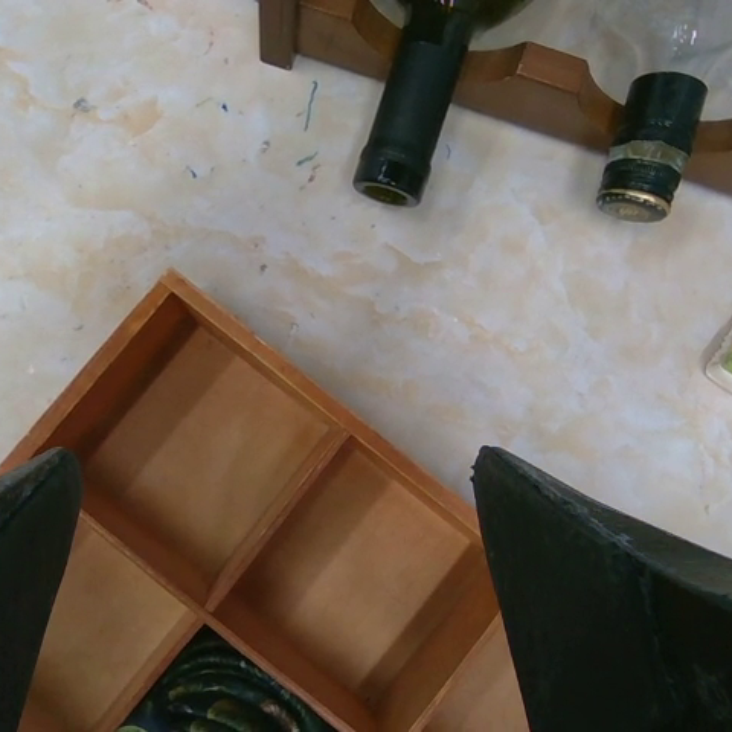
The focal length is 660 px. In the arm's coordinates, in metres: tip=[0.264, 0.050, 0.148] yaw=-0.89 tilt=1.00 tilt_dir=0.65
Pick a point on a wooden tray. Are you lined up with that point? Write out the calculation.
Wooden tray: pixel (269, 532)
Spot straight below the gripper: (266, 458)
Gap right in the picture ≈ 0.001 m
Gap up in the picture ≈ -0.026 m
Picture right, in the arm's axes = (cos(yaw), sin(yaw)) = (cos(-0.89), sin(-0.89)) = (0.629, -0.777)
Picture up, in the arm's axes = (-sin(yaw), cos(yaw)) = (0.777, 0.629)
Move = gap right · picture right + gap up · picture up = 0.001 · (0.629, -0.777) + (-0.026) · (0.777, 0.629) = (-0.020, -0.017) m
New position = tip + move = (0.264, 0.050) + (-0.020, -0.017) = (0.244, 0.033) m
Distance to move = √((-0.020)² + (-0.017)²) = 0.026 m
Lined up (within 0.02 m)? 0.026 ≥ 0.02, so no
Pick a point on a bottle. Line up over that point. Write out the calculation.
Bottle: pixel (409, 87)
Spot straight below the gripper: (266, 458)
Gap right in the picture ≈ 0.054 m
Gap up in the picture ≈ 0.144 m
Picture right, in the arm's axes = (cos(yaw), sin(yaw)) = (cos(-0.89), sin(-0.89)) = (0.629, -0.777)
Picture up, in the arm's axes = (-sin(yaw), cos(yaw)) = (0.777, 0.629)
Move = gap right · picture right + gap up · picture up = 0.054 · (0.629, -0.777) + 0.144 · (0.777, 0.629) = (0.146, 0.049) m
New position = tip + move = (0.264, 0.050) + (0.146, 0.049) = (0.410, 0.099) m
Distance to move = √(0.146² + 0.049²) = 0.154 m
Lined up already (within 0.02 m)? 0.154 ≥ 0.02, so no
